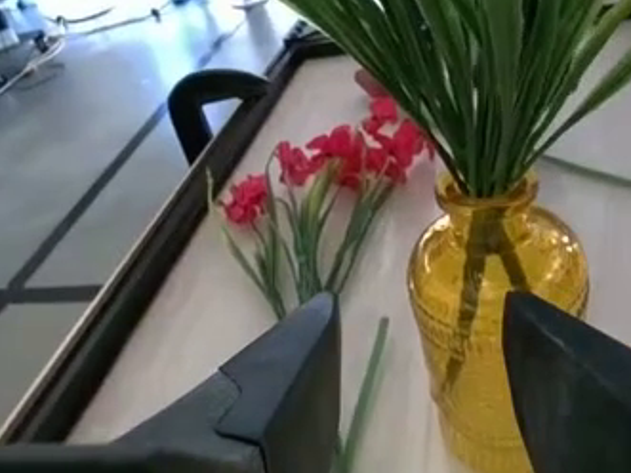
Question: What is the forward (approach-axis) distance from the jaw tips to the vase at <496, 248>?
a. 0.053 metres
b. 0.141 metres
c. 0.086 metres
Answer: c

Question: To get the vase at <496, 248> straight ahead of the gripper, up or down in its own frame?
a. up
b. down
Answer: b

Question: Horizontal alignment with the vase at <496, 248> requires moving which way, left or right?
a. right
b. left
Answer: a

